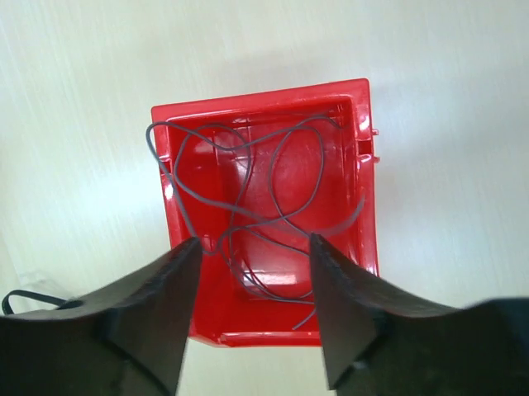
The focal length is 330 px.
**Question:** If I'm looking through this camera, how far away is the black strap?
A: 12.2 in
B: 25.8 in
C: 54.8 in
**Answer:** A

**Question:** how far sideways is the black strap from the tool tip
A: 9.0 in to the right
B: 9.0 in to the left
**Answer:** B

